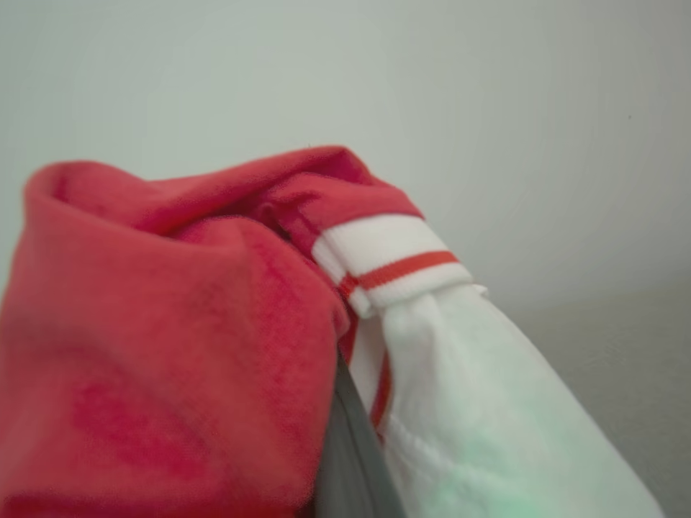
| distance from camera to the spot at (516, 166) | 63.5 cm |
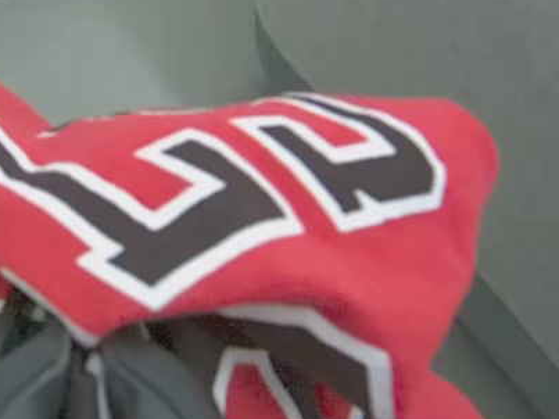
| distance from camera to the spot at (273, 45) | 55.4 cm |
